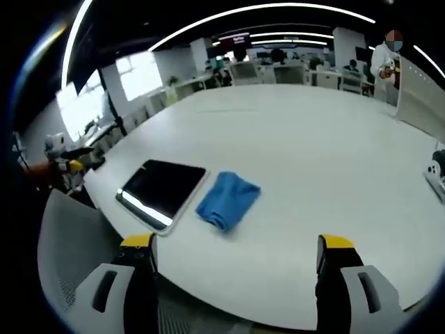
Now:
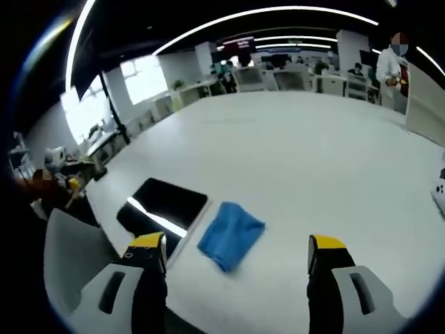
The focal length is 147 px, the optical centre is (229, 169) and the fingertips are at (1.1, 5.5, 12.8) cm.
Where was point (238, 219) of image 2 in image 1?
[235, 184]
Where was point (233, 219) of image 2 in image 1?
[229, 184]
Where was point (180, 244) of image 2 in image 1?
[179, 212]
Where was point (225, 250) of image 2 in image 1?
[223, 208]
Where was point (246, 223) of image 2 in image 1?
[242, 186]
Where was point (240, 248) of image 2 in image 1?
[237, 209]
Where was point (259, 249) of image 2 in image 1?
[256, 210]
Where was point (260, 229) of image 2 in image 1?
[256, 192]
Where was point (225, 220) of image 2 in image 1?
[222, 186]
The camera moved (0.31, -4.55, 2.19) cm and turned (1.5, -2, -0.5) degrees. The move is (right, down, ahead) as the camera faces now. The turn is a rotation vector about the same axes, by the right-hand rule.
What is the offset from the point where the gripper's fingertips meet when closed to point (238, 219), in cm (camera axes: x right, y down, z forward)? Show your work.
Same point in image 1: (235, 184)
Lens distortion: too large to triangulate
Depth ≈ 21.1 cm
Right of the camera ≈ 1.4 cm
Down from the camera ≈ 7.4 cm
From the fingertips = (right, down, depth) − fingertips = (1.4, 7.4, 21.1) − (1.1, 5.5, 12.8) = (0.3, 1.9, 8.3) cm
Between the fingers? no
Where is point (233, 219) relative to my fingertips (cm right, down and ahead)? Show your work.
Same point in image 1: (229, 184)
Lens distortion: too large to triangulate
Depth ≈ 21.1 cm
Right of the camera ≈ 0.6 cm
Down from the camera ≈ 7.4 cm
From the fingertips = (right, down, depth) − fingertips = (0.6, 7.4, 21.1) − (1.1, 5.5, 12.8) = (-0.5, 1.9, 8.3) cm
Between the fingers? no
